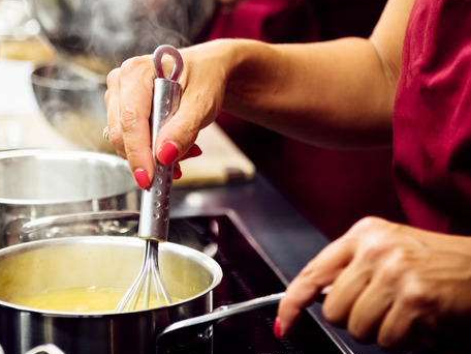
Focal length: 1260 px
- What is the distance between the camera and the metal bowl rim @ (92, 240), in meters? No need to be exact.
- 1.00 meters.
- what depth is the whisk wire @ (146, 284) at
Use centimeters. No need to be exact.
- 98 centimeters.
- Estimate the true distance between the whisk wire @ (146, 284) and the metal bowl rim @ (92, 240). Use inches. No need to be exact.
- 2 inches.
